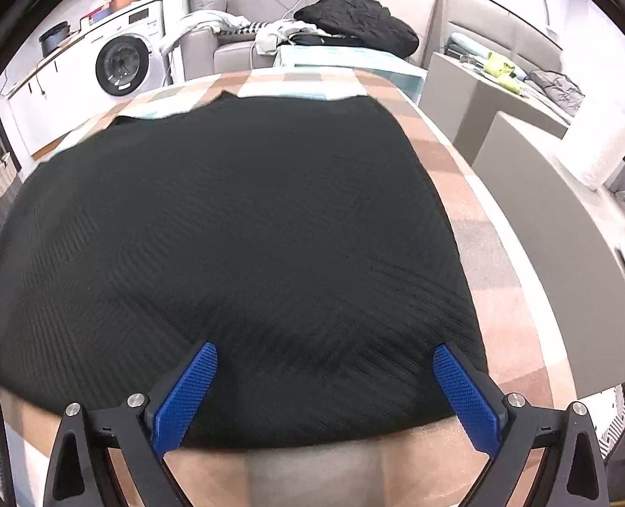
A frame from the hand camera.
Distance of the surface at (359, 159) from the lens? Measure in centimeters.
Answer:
around 19.2 cm
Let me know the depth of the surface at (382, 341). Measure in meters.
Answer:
around 0.110 m
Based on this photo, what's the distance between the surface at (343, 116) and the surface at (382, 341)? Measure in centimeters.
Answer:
around 22.0 cm
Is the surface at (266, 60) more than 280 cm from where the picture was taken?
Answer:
nope
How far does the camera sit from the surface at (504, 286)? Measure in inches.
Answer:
around 5.7 in
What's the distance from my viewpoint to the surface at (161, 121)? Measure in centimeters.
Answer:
around 26.6 cm
